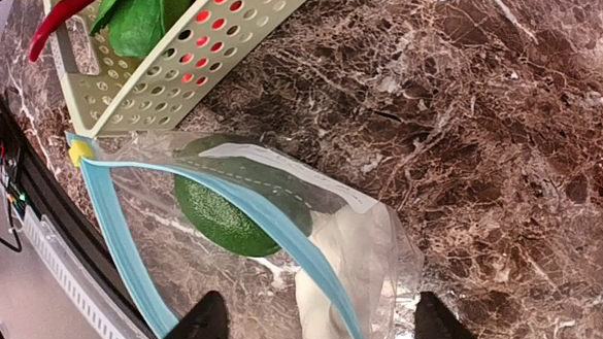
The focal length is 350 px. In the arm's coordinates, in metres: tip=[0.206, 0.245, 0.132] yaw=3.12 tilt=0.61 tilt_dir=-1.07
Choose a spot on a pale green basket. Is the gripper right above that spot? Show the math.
Pale green basket: at (149, 94)
Where the gripper would land: (387, 229)
Gap right in the picture ~ -0.137 m
Gap up in the picture ~ 0.084 m
Picture right, in the arm's axes = (cos(yaw), sin(yaw)) = (cos(3.12), sin(3.12)) = (-1.000, 0.022)
Picture up, in the arm's axes = (-sin(yaw), cos(yaw)) = (-0.022, -1.000)
Move = gap right * picture right + gap up * picture up = -0.137 * (-1.000, 0.022) + 0.084 * (-0.022, -1.000) = (0.135, -0.087) m
Goal = tip + move = (0.206, 0.245) + (0.135, -0.087) = (0.341, 0.158) m
Distance to move = sqrt(0.135**2 + (-0.087)**2) = 0.161 m
Lined up (within 0.02 m)? 0.161 >= 0.02, so no
